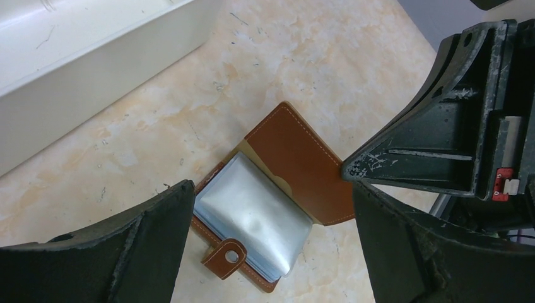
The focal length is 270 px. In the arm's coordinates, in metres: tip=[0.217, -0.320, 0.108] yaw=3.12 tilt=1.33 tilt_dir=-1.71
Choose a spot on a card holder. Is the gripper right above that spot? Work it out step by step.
Card holder: at (283, 146)
Going straight down, the gripper lands at: (229, 214)
Error right in the picture ≈ 0.026 m
Error up in the picture ≈ 0.046 m
Picture right, in the arm's axes = (cos(yaw), sin(yaw)) = (cos(3.12), sin(3.12)) = (-1.000, 0.022)
Picture up, in the arm's axes = (-sin(yaw), cos(yaw)) = (-0.022, -1.000)
Move = error right · picture right + error up · picture up = 0.026 · (-1.000, 0.022) + 0.046 · (-0.022, -1.000) = (-0.027, -0.045) m
New position = tip + move = (0.217, -0.320) + (-0.027, -0.045) = (0.190, -0.365) m
Distance to move = √((-0.027)² + (-0.045)²) = 0.052 m
Lined up (within 0.02 m)? 0.052 ≥ 0.02, so no
